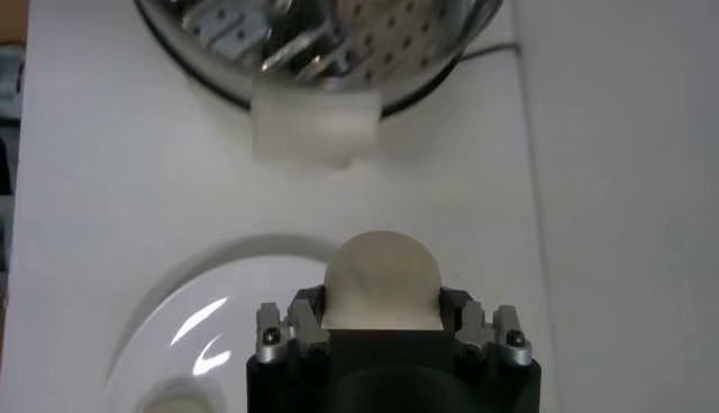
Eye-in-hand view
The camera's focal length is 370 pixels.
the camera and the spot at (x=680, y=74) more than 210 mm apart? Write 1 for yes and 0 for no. 1
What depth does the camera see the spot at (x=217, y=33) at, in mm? 292 mm, roughly.
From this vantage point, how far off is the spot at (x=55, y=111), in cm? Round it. That's 39 cm.
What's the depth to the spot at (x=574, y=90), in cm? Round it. Its depth is about 43 cm.
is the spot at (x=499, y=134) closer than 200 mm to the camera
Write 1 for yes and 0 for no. 0
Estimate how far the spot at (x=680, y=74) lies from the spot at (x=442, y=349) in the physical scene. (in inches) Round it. ~13 in
